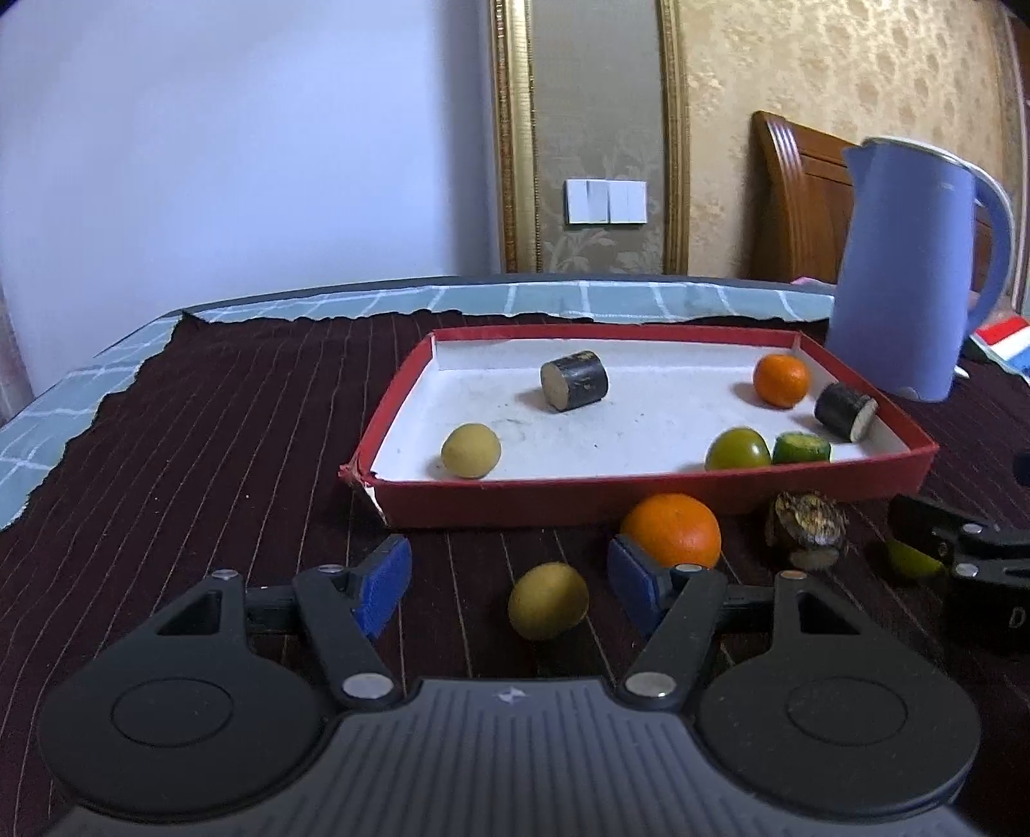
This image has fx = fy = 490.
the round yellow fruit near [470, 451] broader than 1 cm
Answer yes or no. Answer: yes
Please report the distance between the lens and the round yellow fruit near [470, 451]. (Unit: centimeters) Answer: 24.1
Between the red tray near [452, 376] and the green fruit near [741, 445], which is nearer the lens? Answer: green fruit
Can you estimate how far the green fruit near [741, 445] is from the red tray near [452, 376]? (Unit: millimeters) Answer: 219
